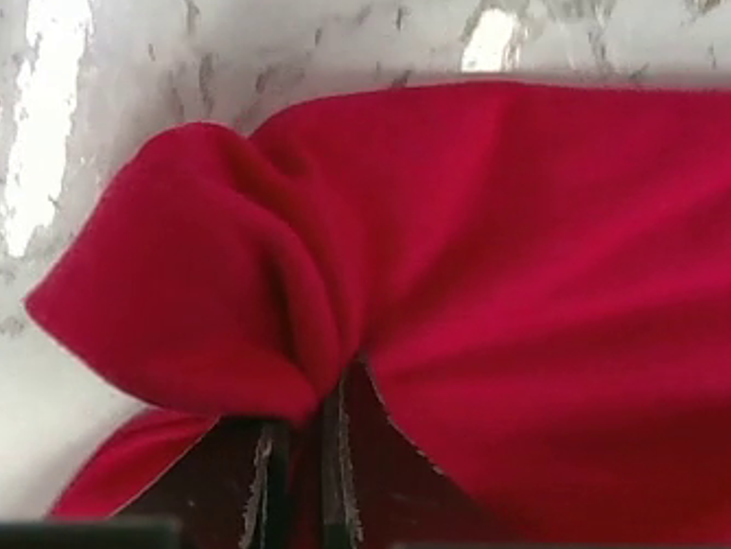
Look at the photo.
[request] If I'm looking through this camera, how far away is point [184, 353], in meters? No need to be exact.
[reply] 0.13 m
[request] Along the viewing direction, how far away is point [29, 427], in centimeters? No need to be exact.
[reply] 15 cm
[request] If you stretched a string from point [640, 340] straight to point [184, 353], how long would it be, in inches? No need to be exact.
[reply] 3 in
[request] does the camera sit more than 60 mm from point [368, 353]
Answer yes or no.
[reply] Yes
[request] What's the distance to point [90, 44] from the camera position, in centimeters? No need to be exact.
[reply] 12 cm
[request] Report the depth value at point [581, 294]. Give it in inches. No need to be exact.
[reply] 6 in
